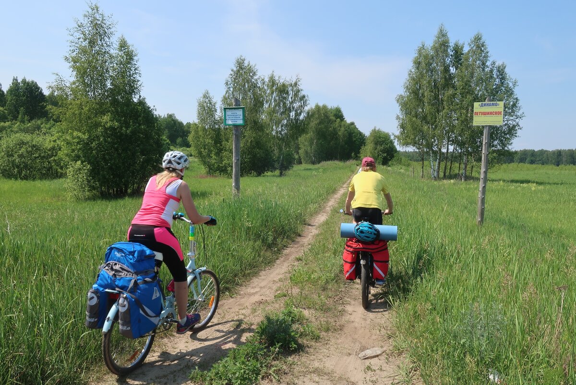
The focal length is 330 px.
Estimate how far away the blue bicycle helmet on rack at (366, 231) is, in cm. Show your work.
Opposite edges: (354, 232), (379, 232)
Actual span: about 33.3 cm
Span in the image = 379 - 354 = 25 px
Distance = focal length * actual span / span in the image = 330 * 33.3 / 25 = 439.6 cm
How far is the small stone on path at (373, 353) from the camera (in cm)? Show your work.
Opposite edges: (358, 356), (385, 350)
Actual span: about 28.0 cm
Span in the image = sqrt((385 - 358)^2 + (356 - 350)^2) = 28 px
Distance = focal length * actual span / span in the image = 330 * 28.0 / 28 = 330.0 cm
